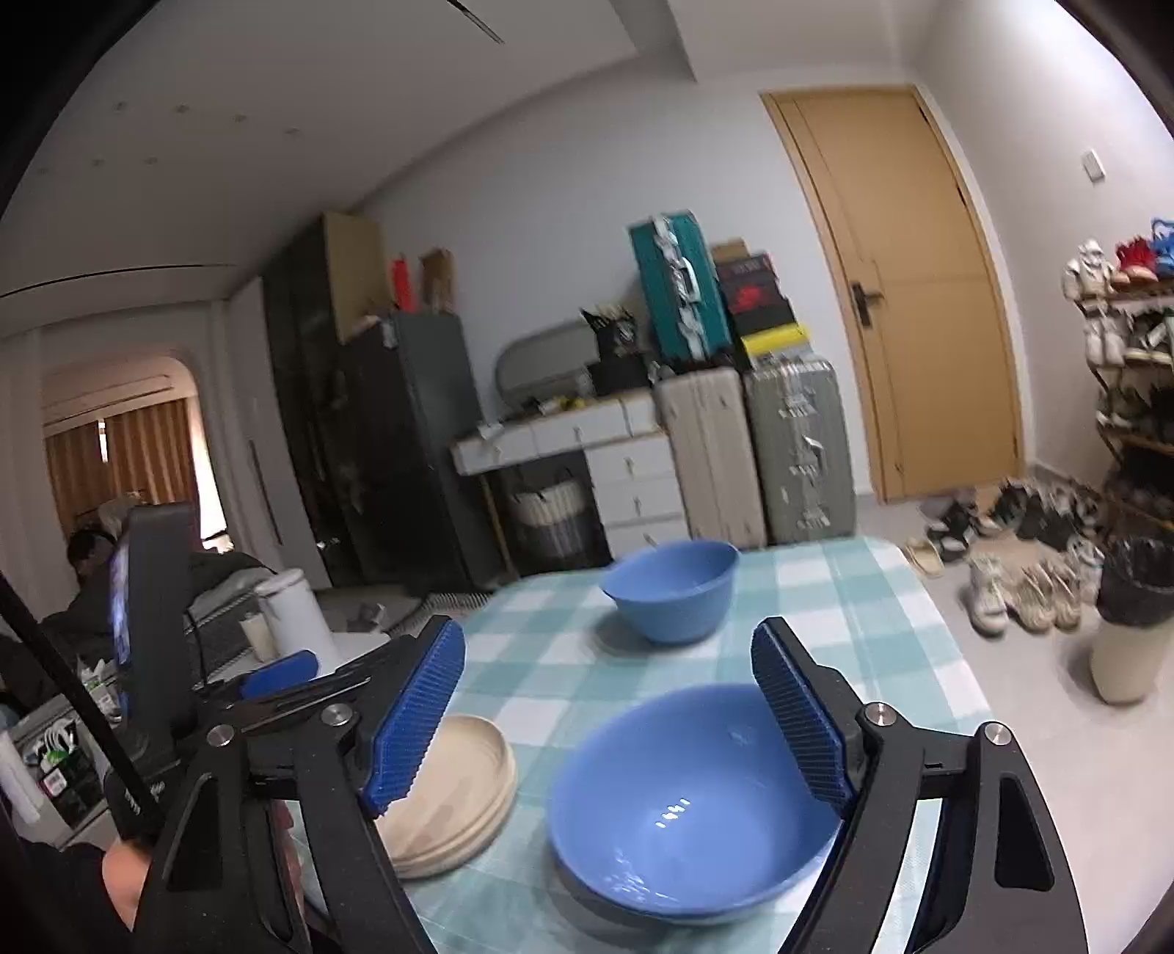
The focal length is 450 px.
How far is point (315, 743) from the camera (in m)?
0.07
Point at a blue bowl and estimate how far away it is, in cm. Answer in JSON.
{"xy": [690, 597], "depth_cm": 45.2}
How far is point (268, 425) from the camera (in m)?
2.36
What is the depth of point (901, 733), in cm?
6.7
